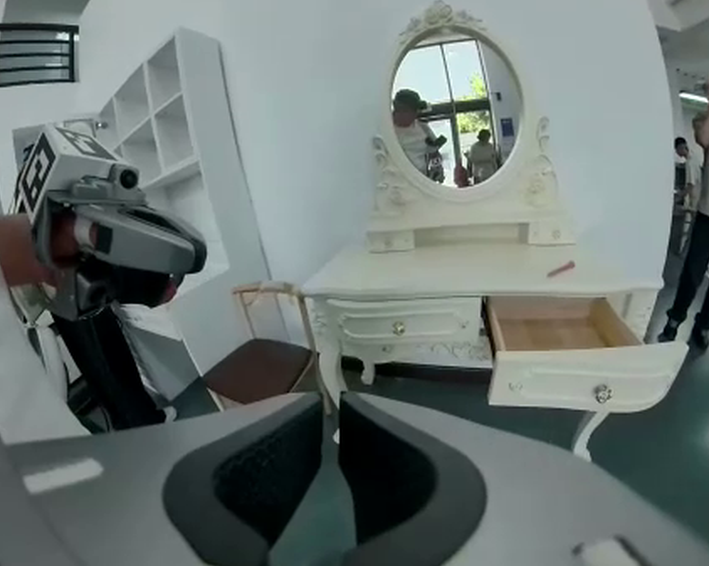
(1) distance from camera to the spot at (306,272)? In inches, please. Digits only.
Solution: 51.3
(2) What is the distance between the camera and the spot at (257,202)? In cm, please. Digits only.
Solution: 122.5
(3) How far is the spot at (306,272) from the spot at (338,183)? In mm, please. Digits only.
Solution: 491
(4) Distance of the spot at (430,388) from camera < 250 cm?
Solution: yep
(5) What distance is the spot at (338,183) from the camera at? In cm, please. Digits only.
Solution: 104.1
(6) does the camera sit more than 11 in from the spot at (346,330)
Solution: yep
